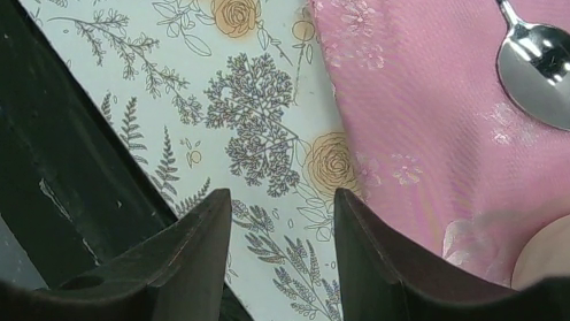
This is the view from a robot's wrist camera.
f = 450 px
### How far is the spoon beyond where the jaws currently end, along the gripper axis? [millimeters] Tell me briefly.
About 71 millimetres.

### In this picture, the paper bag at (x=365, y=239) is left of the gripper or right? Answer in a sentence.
I don't see a paper bag.

